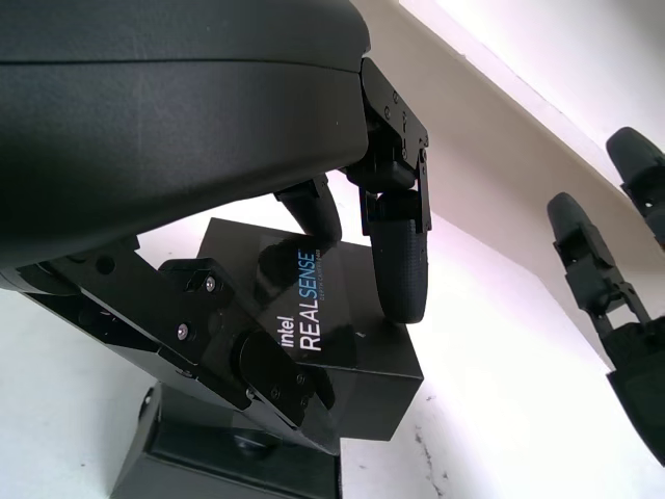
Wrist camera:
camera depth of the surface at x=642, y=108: 22.7 inches
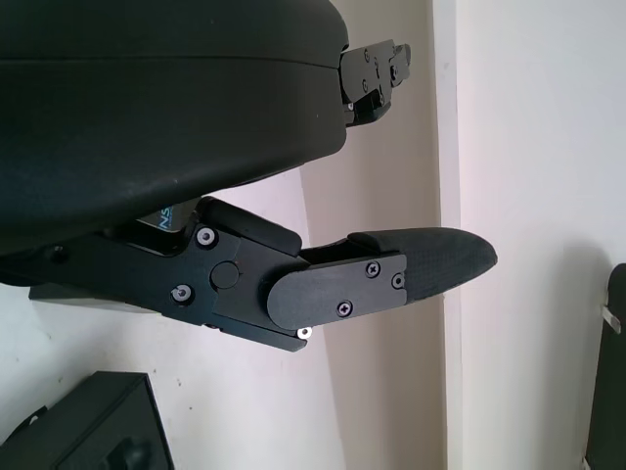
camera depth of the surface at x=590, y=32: 17.0 inches
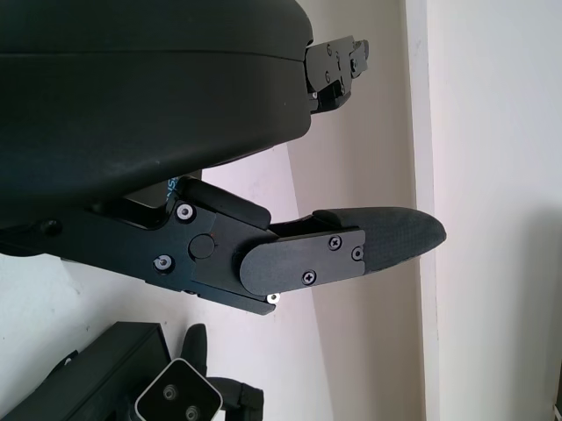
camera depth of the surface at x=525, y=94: 17.7 inches
